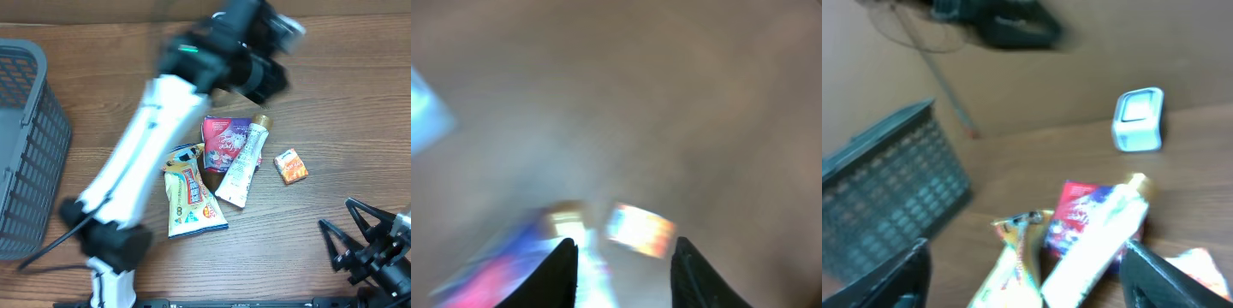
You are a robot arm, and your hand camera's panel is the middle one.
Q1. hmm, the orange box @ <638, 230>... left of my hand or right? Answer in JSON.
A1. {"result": "right"}

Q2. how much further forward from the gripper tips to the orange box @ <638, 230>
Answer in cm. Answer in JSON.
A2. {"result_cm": 24.5}

